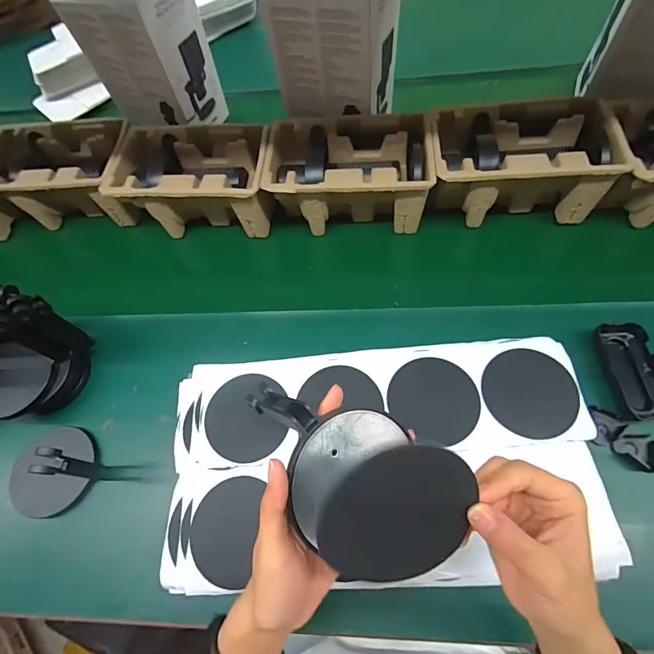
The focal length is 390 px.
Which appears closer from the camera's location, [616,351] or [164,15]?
[616,351]

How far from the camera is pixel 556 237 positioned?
1.901 ft

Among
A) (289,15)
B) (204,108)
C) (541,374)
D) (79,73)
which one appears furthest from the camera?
(79,73)

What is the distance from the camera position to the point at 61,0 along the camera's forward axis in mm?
542

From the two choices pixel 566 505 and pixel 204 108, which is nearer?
pixel 566 505

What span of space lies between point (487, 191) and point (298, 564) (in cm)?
48.0

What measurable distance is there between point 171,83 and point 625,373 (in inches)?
29.52

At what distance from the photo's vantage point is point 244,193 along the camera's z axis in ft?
1.683

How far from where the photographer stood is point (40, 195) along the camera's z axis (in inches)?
23.51

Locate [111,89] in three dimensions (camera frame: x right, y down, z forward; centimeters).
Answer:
(-37.5, -41.4, 66.2)

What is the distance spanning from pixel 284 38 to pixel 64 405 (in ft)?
1.898

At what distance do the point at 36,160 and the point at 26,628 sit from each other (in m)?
1.047

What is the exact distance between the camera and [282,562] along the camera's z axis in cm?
23.8

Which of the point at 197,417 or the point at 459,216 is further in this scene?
the point at 459,216

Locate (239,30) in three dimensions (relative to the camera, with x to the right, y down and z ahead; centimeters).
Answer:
(-20.4, -68.8, 88.4)

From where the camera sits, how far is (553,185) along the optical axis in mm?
535

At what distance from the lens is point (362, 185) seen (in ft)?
1.609

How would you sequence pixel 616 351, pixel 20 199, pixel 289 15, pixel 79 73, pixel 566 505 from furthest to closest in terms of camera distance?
pixel 79 73 > pixel 20 199 > pixel 289 15 > pixel 616 351 > pixel 566 505

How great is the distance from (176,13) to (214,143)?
19.5cm

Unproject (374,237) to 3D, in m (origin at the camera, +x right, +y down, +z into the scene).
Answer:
(0.074, -0.141, 0.609)

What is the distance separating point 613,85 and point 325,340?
0.594 meters

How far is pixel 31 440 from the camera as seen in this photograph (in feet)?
1.555

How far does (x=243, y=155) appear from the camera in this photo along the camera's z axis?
0.562m
